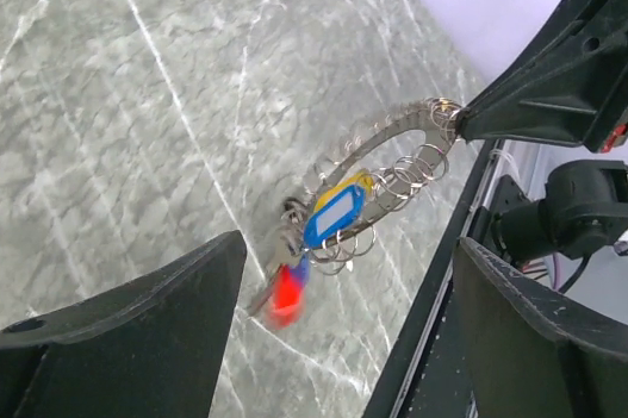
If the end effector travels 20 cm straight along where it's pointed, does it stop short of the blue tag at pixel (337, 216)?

No

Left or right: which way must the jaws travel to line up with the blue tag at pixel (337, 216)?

Left

